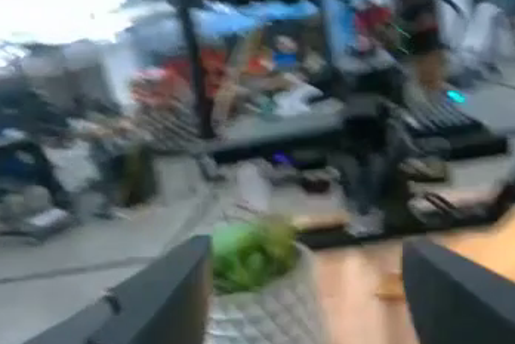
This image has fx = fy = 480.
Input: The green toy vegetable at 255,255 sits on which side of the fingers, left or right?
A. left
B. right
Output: A
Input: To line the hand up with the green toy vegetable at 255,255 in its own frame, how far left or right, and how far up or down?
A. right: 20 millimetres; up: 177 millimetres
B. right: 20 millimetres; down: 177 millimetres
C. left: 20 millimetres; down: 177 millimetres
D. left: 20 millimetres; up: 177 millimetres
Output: C
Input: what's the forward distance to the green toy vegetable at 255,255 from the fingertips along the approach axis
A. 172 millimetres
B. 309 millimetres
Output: B
